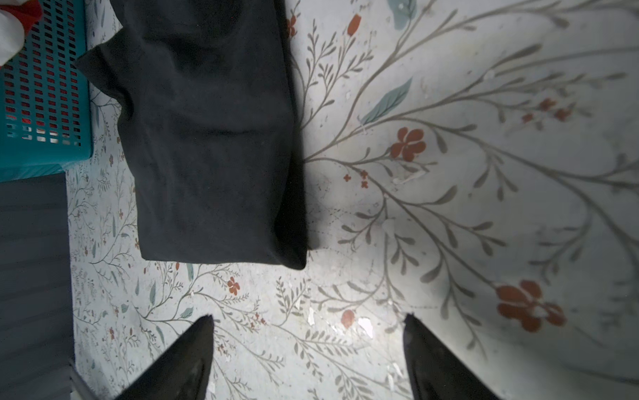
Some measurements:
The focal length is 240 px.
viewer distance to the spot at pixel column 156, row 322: 27.1 cm
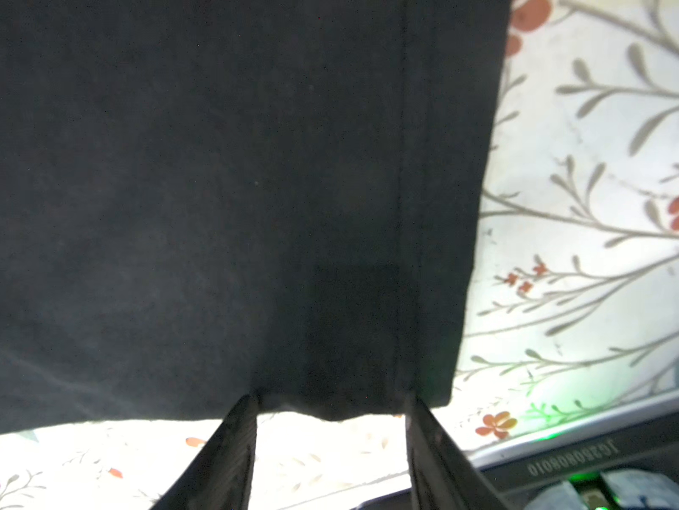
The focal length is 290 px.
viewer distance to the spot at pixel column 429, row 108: 7.4 cm
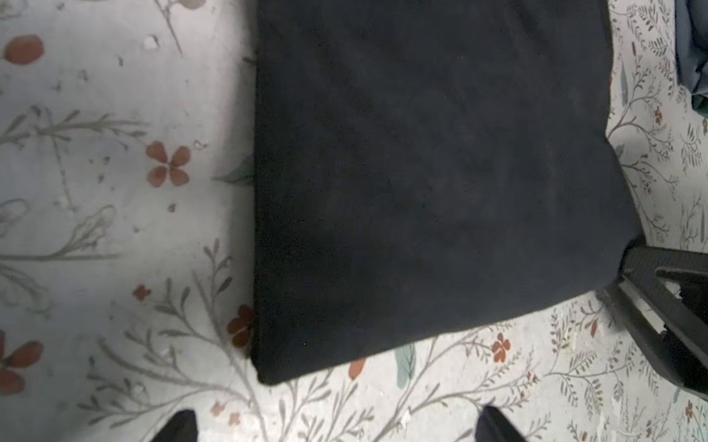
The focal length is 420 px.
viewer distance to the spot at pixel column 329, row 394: 14.7 cm
